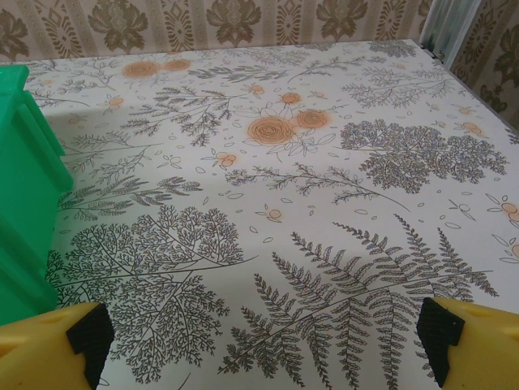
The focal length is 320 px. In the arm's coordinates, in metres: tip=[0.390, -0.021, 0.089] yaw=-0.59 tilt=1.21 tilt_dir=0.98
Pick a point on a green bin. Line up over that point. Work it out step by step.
Green bin: at (24, 186)
Spot straight below the gripper: (265, 382)
Offset right in the picture ≈ -0.127 m
Offset up in the picture ≈ 0.082 m
Picture right, in the arm's axes = (cos(yaw), sin(yaw)) = (cos(-0.59), sin(-0.59)) = (0.831, -0.556)
Picture up, in the arm's axes = (-sin(yaw), cos(yaw)) = (0.556, 0.831)
Move = offset right × picture right + offset up × picture up = -0.127 × (0.831, -0.556) + 0.082 × (0.556, 0.831) = (-0.060, 0.139) m
New position = tip + move = (0.390, -0.021) + (-0.060, 0.139) = (0.330, 0.118) m
Distance to move = √((-0.060)² + 0.139²) = 0.151 m
Already lined up (within 0.02 m)? 0.151 ≥ 0.02, so no
